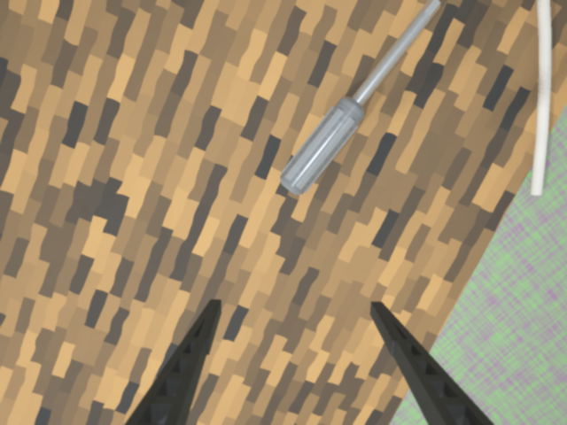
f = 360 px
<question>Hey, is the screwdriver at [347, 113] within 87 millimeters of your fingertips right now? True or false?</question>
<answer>false</answer>
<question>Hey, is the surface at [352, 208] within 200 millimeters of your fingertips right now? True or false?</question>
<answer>true</answer>
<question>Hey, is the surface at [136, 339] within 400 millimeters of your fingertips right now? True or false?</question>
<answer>true</answer>
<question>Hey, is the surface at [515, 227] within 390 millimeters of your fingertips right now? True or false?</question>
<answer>true</answer>
